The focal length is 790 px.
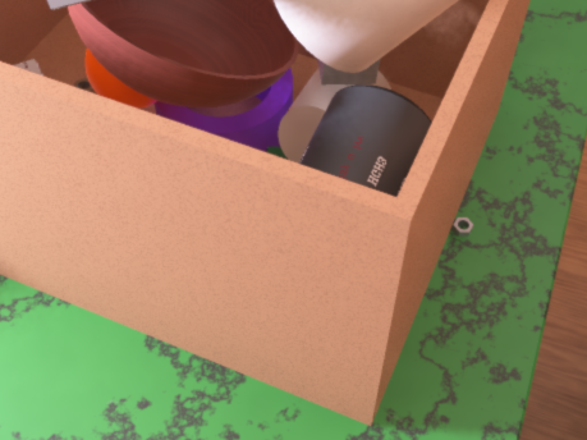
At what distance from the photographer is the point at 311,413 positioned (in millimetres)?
502

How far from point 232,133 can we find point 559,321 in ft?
3.449

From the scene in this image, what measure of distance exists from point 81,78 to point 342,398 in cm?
36.5

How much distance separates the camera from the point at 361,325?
0.402 metres

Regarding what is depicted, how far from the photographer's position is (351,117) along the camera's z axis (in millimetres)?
471

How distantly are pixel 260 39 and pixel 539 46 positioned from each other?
288 mm

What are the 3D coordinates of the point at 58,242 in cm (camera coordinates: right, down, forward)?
(-14.1, 1.3, 48.1)

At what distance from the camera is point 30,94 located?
367mm

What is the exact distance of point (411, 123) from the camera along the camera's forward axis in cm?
47.2

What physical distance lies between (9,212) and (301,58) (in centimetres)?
30.8

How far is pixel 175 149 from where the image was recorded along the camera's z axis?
1.150 feet

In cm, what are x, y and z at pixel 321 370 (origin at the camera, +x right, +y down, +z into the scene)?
(1.7, 8.8, 46.3)

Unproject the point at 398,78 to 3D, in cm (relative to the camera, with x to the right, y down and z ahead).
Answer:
(8.9, -11.9, 66.5)

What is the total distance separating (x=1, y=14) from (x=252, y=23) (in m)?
0.224

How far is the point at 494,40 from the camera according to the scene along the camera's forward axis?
0.400 m

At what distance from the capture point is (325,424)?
498 mm

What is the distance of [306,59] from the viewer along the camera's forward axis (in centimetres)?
68.9
